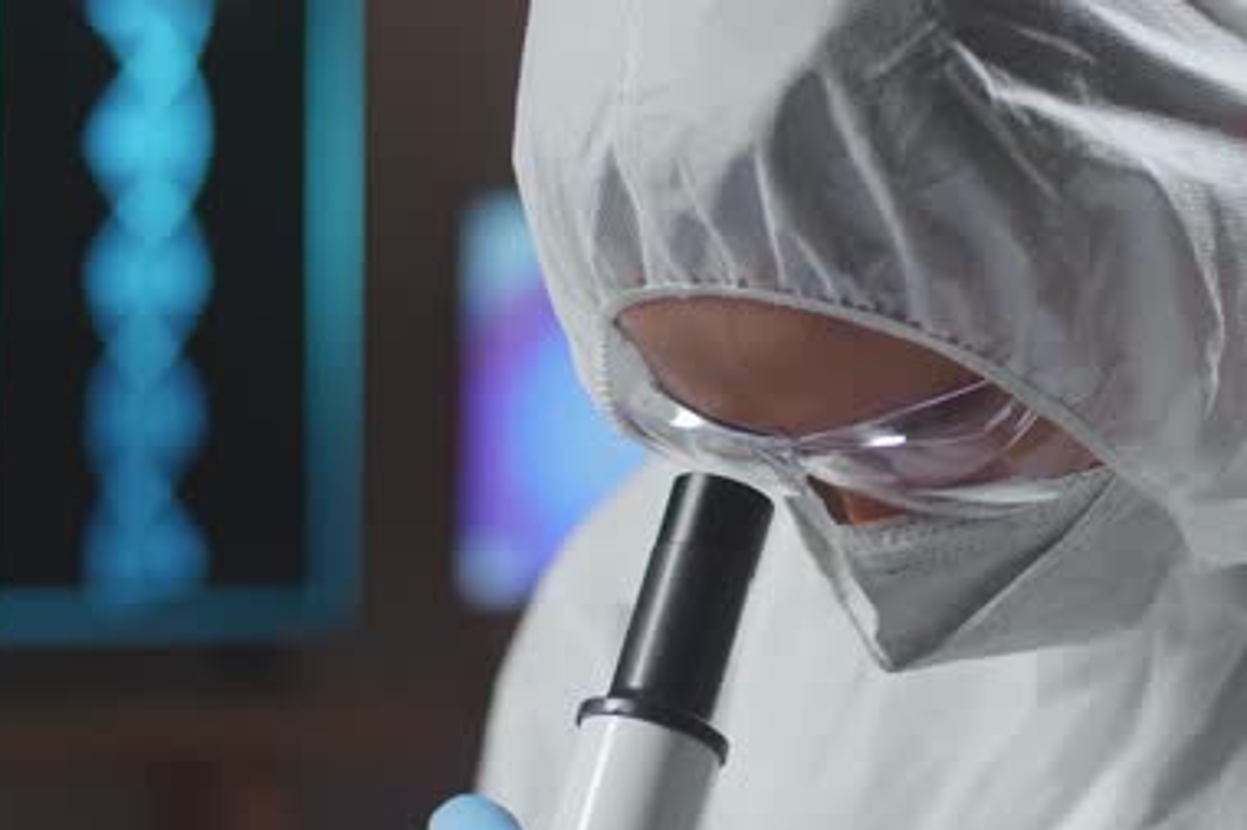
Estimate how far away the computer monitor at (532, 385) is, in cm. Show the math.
Endpoints: (506, 189), (501, 612)
Physical size ≈ 28.7 cm
Size in the image = √((506 − 501)² + (612 − 189)²) = 423 px
Focal length ≈ 4190 px
Distance from the camera = focal length × physical size / size in the image = 4190 × 28.7 / 423 = 284.3 cm
